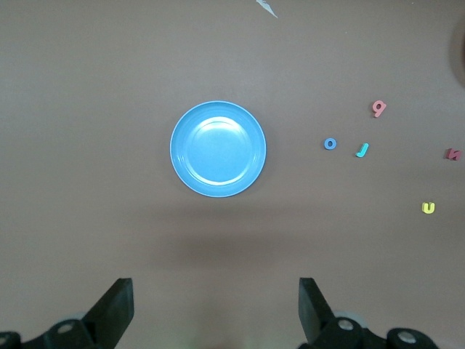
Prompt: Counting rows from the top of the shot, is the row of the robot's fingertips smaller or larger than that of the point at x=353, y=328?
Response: smaller

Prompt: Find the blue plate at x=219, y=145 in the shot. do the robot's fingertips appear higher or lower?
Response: lower

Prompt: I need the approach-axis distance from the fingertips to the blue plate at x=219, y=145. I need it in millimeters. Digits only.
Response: 439

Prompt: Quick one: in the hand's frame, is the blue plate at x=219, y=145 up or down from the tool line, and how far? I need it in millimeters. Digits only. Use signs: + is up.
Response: 93

